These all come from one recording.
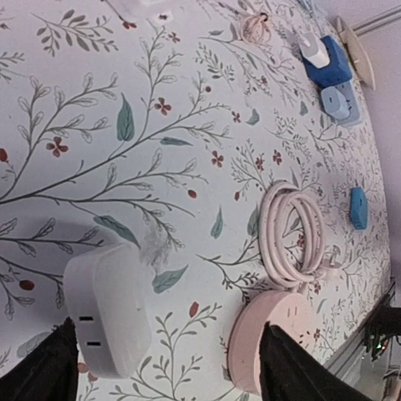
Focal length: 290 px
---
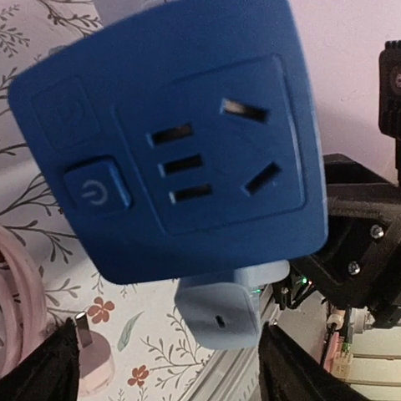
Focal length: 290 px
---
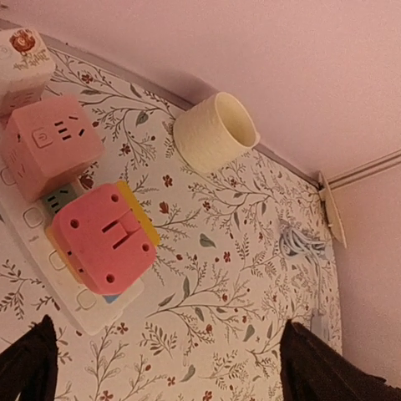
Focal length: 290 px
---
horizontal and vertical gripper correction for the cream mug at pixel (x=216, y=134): 6.2 cm right, 0.6 cm up.
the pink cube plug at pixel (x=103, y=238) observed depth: 17.4 cm.
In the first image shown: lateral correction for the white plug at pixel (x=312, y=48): Right.
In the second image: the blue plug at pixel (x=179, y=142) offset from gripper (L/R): 0.2 cm right.
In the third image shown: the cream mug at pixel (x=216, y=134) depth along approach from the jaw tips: 29.6 cm.
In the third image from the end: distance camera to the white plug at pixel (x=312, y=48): 32.7 cm.
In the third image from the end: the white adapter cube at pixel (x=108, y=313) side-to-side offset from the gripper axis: 2.7 cm left.
